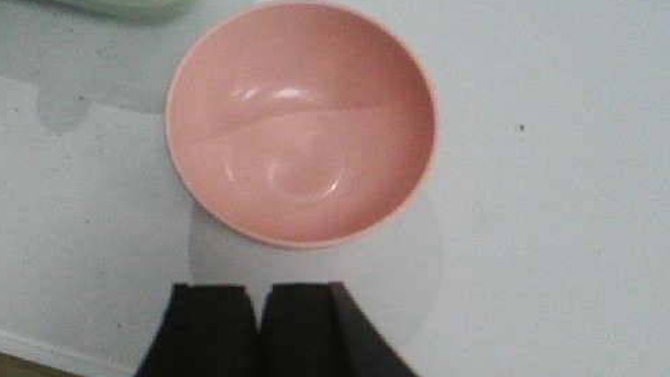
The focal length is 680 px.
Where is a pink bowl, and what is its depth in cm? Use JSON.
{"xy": [301, 119], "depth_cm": 39.1}
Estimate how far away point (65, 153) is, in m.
0.39
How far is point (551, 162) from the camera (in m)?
0.39
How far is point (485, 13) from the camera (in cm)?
43.0
